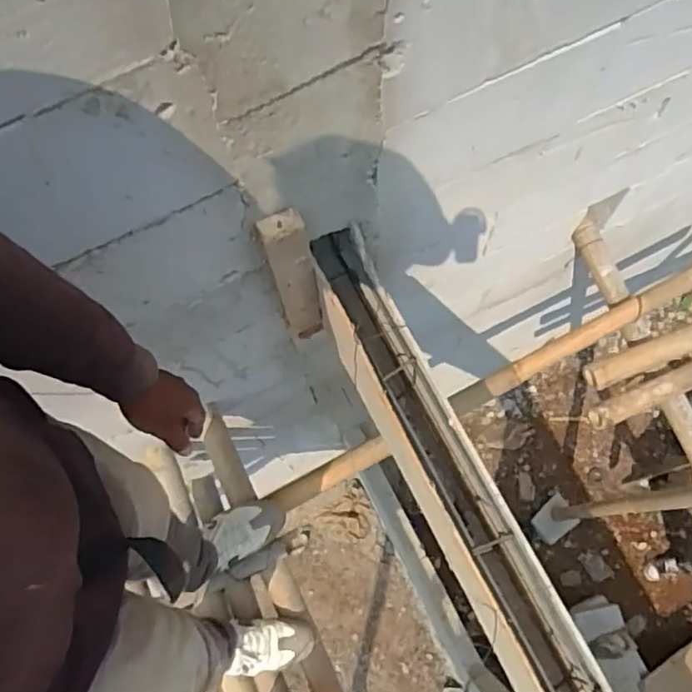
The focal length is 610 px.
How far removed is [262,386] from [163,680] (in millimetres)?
875

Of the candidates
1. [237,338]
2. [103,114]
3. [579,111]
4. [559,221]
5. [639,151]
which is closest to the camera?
[103,114]

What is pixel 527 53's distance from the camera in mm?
804

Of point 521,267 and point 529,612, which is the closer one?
point 529,612

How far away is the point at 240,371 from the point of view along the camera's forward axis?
4.341 ft

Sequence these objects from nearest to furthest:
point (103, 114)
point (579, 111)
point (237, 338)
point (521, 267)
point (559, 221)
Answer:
point (103, 114), point (579, 111), point (237, 338), point (559, 221), point (521, 267)

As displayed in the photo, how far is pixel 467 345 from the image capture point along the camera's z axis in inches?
86.44

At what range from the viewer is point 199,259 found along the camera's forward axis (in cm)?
84.6

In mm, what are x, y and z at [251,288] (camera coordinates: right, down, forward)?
(-152, -91, 1005)

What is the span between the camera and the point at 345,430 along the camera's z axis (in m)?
2.628

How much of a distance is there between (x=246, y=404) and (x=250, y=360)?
10.83 inches

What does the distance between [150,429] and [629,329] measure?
1.288 meters

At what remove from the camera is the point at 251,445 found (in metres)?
1.974

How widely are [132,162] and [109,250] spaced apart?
14.5cm

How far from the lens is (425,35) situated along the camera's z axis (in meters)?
0.689

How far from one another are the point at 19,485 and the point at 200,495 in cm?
107.6

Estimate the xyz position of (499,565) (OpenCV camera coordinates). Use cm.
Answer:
(24.5, 35.1, 93.1)

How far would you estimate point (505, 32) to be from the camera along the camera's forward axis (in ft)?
2.465

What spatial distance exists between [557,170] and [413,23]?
0.603 m

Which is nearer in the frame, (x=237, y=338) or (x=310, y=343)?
(x=237, y=338)

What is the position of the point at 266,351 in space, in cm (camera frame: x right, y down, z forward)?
(-17.1, 1.5, 131.5)

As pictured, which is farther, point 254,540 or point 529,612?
point 254,540

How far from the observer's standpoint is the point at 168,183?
684mm
